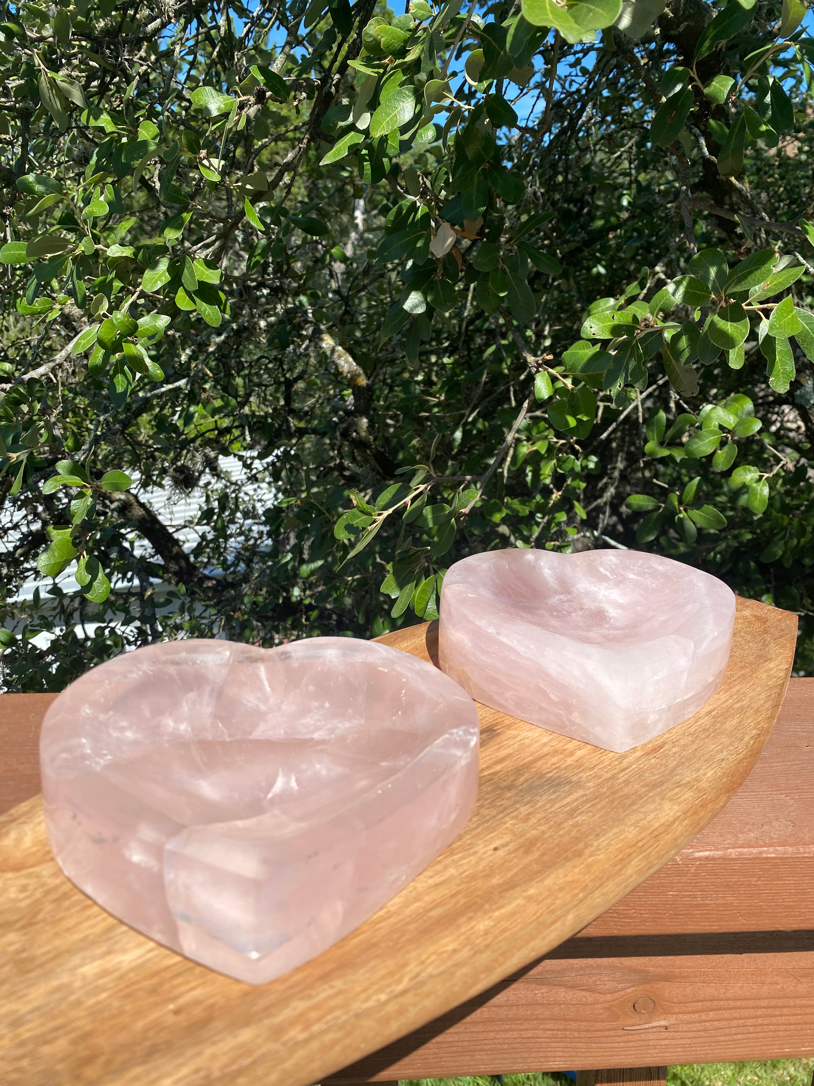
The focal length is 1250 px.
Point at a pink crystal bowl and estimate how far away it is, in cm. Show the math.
Pixel: (255, 791)
Edge pixels: (47, 817), (477, 765)
Size in pixels = sqrt((477 - 47)^2 + (817 - 765)^2) = 433 px
Real size ≈ 11.8 cm
Depth = focal length * real size / size in pixels = 1250 * 11.8 / 433 = 34.1 cm
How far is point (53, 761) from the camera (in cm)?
33.4
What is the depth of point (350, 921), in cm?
31.5
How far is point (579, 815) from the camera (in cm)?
35.3
